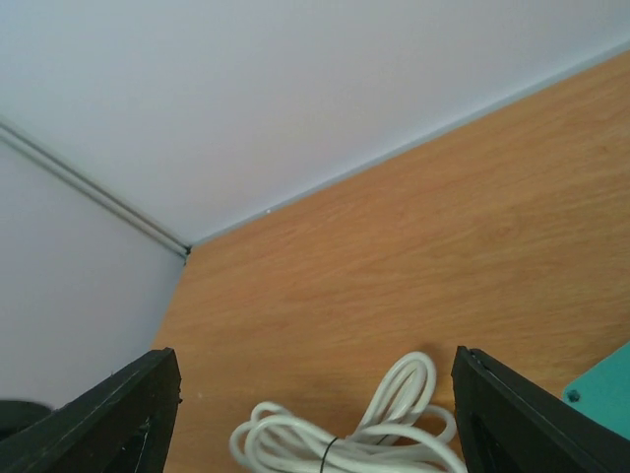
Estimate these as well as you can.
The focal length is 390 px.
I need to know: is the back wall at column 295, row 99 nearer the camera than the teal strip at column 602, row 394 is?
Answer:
no
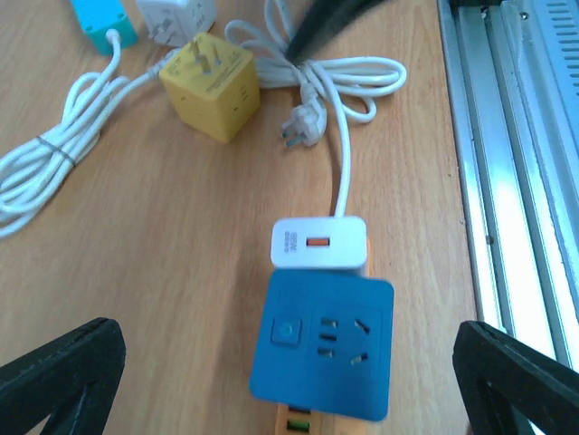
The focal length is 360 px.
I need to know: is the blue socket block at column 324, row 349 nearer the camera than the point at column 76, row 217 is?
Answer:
yes
